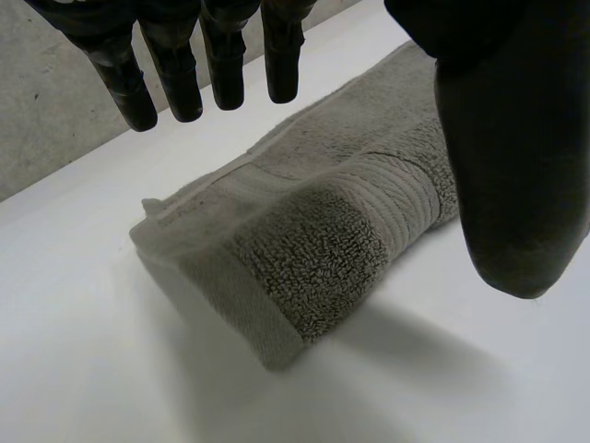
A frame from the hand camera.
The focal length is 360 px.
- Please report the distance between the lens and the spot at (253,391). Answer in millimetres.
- 144 millimetres from the camera.
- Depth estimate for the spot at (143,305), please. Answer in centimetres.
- 21.1 centimetres.
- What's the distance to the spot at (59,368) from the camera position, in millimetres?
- It's roughly 194 millimetres from the lens.
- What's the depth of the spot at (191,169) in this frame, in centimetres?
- Somewhere near 35.2 centimetres.
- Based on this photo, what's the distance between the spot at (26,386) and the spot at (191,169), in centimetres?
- Around 21.7 centimetres, point to point.
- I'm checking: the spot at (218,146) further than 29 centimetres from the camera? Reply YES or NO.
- YES
